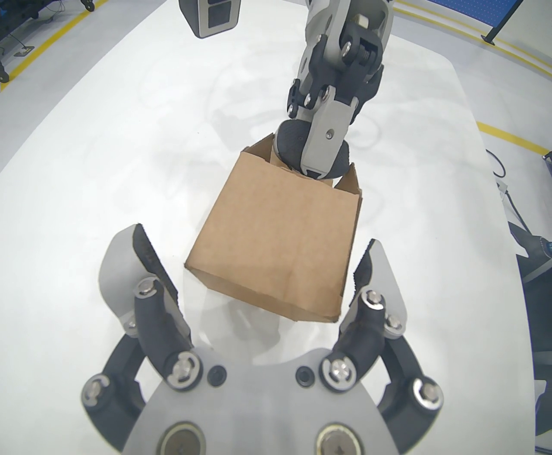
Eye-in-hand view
Operator: distance camera the surface at (147,179)
Answer in centimetres.
Robot: about 21 cm
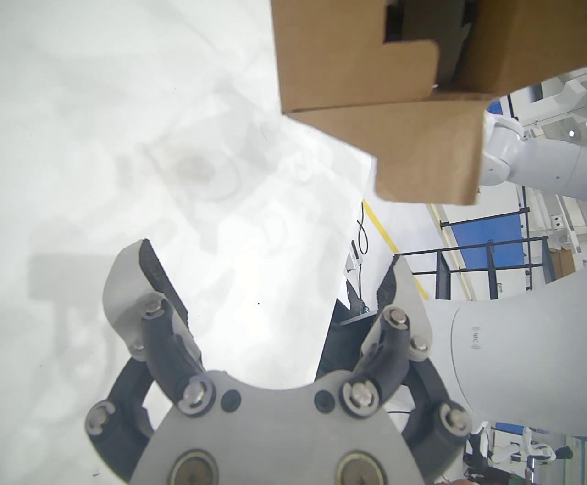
Operator: distance camera the surface at (76,39)
Answer in centimetres.
Robot: about 18 cm
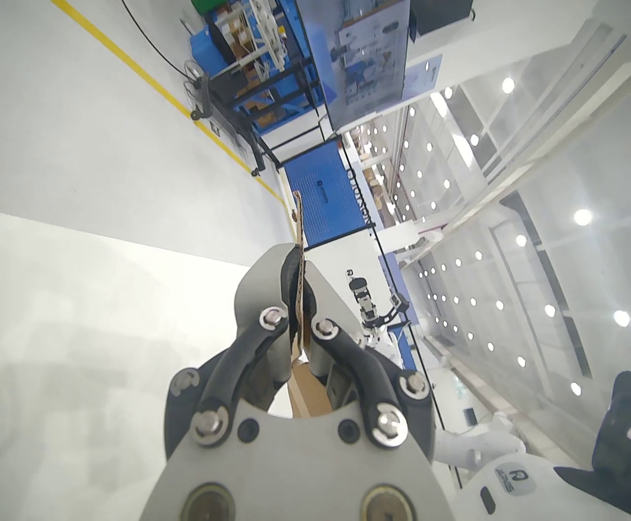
Operator: distance camera the surface at (418,95)
Answer in centimetres.
Robot: about 308 cm
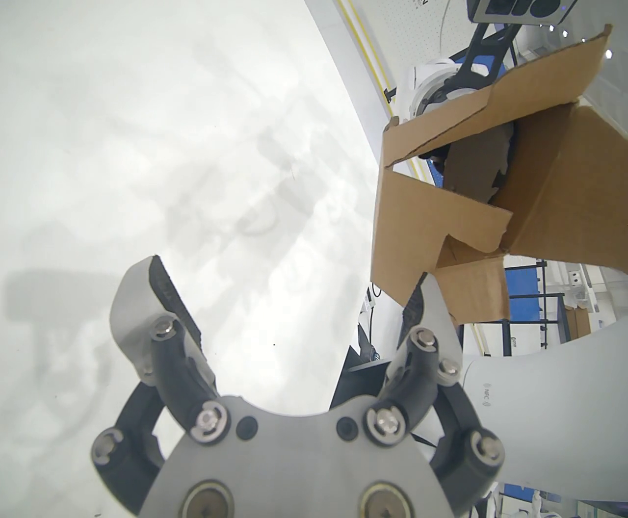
Operator: distance camera the surface at (209,57)
Answer in centimetres.
Robot: about 28 cm
